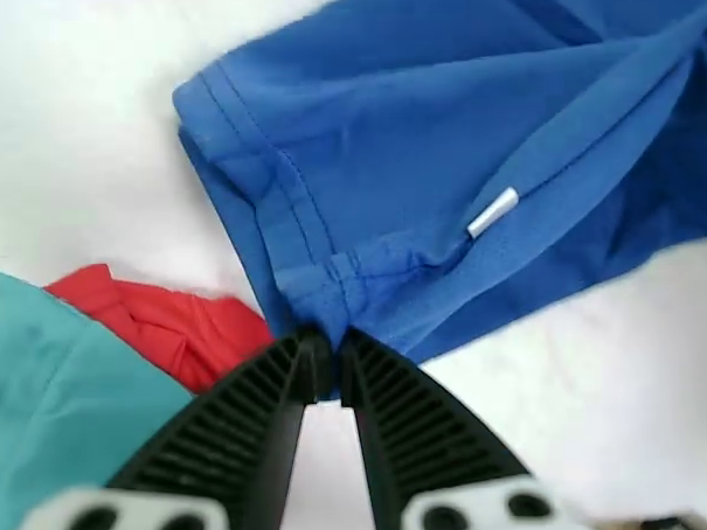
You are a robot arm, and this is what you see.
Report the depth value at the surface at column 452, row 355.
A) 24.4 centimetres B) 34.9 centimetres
A

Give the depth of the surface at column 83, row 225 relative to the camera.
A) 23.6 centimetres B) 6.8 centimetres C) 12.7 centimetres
A

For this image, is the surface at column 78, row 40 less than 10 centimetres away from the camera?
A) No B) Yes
A

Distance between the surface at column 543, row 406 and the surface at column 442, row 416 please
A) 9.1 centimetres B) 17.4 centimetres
B

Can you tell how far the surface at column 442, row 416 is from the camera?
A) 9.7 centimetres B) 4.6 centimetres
A

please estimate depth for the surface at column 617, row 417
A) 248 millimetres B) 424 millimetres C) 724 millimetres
A

